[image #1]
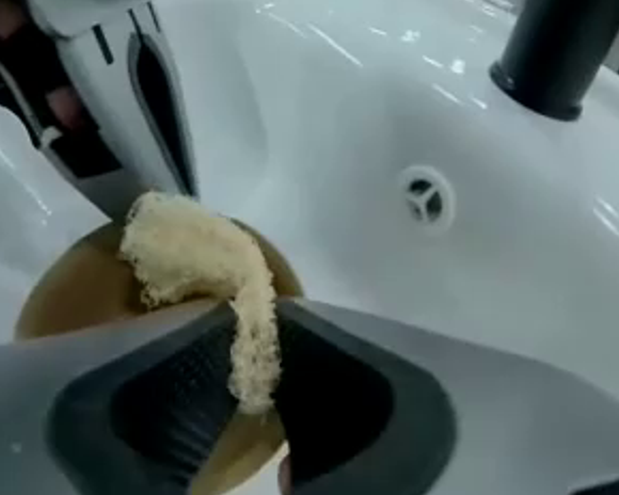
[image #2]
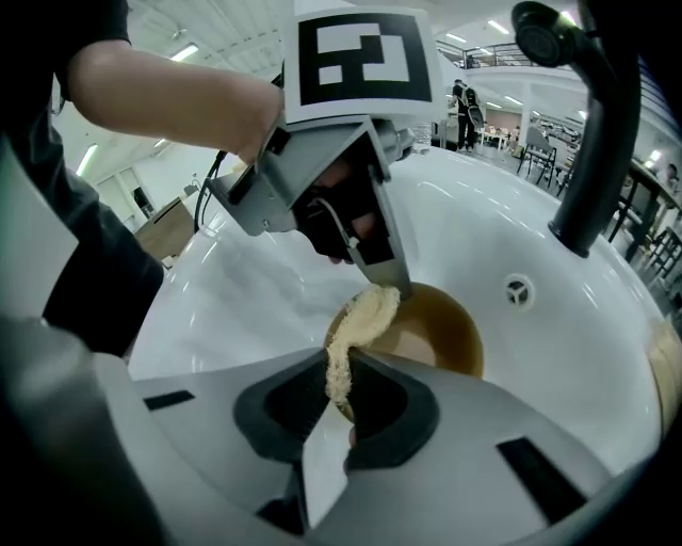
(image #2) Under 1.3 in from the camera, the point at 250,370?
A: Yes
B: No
B: No
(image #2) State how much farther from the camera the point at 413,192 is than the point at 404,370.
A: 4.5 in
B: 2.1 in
A: 4.5 in
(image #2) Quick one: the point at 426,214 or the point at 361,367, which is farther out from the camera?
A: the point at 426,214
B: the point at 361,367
A: the point at 426,214
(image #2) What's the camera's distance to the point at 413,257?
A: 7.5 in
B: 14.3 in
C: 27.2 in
A: 7.5 in
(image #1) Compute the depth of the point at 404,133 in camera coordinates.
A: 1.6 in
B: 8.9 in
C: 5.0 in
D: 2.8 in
C: 5.0 in
